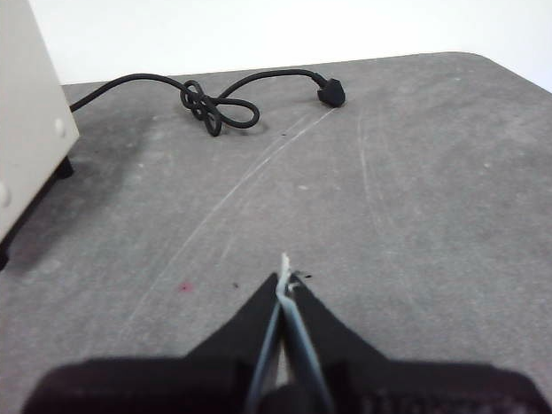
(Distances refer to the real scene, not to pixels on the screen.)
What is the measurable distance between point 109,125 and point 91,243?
255 mm

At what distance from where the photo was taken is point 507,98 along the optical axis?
1.714 ft

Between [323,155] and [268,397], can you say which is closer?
[268,397]

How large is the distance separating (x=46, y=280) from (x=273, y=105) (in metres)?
0.370

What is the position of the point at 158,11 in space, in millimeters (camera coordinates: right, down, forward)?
(-189, -315, 648)

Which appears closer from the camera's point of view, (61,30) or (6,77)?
(6,77)

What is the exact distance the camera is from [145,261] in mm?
312

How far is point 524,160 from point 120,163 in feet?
1.386

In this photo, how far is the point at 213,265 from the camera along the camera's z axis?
30.3 cm

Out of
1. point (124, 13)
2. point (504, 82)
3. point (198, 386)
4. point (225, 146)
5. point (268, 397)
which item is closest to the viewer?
point (198, 386)

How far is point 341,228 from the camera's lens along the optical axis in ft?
1.077

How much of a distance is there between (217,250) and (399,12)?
1.821 feet

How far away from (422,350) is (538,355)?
0.064m

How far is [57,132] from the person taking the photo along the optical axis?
39.1 centimetres

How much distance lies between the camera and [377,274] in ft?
0.931

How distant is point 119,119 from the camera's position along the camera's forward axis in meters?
0.553

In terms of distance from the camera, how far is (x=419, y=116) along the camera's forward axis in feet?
1.629

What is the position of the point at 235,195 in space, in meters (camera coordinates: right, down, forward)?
(-0.039, -0.011, 0.381)

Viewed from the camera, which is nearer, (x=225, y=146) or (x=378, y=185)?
(x=378, y=185)

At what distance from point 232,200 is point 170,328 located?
0.145 m

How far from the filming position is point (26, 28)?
0.346 meters

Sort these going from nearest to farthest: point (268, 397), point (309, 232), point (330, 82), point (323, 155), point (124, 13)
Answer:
point (268, 397)
point (309, 232)
point (323, 155)
point (330, 82)
point (124, 13)

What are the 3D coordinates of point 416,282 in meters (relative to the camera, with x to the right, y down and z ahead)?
(0.097, 0.052, 0.275)
